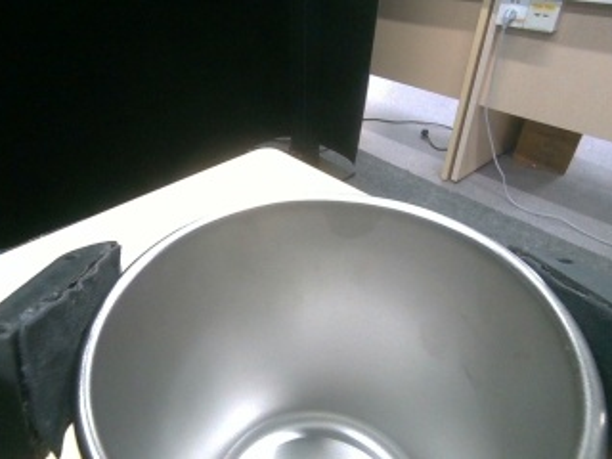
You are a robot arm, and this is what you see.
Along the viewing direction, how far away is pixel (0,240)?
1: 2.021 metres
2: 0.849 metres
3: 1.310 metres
2
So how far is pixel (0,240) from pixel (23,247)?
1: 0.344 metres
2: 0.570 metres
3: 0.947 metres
2
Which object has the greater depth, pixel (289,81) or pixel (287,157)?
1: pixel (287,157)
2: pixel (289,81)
2
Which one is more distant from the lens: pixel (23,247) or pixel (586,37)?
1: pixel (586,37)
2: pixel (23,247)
1
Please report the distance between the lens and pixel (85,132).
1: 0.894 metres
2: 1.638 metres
1
